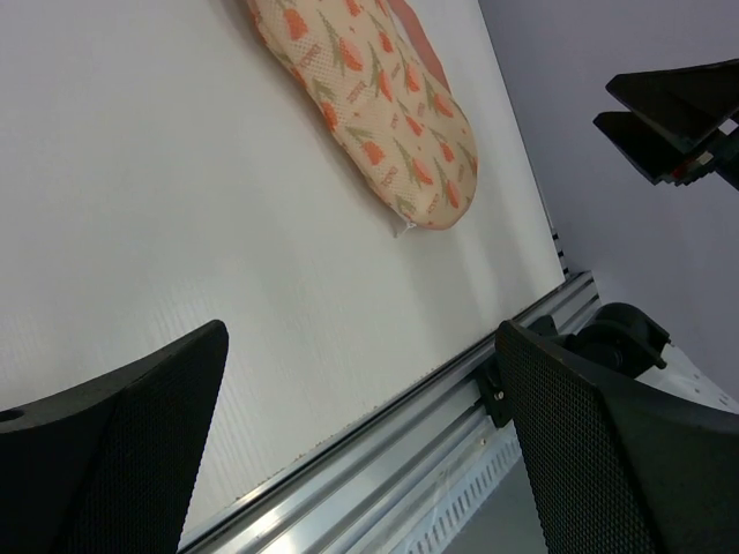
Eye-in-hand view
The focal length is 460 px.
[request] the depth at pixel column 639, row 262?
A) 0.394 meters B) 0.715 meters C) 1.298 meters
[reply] B)
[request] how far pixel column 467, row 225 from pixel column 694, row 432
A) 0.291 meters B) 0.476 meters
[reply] B)
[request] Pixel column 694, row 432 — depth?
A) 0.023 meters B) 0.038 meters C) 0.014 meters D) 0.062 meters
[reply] D)
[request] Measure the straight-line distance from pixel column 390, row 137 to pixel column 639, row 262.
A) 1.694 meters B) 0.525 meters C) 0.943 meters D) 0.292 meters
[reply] B)
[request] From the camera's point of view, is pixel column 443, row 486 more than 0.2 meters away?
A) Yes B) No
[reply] A)
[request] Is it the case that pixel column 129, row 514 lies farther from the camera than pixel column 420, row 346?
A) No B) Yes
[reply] A)
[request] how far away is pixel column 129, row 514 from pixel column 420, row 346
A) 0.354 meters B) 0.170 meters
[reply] A)
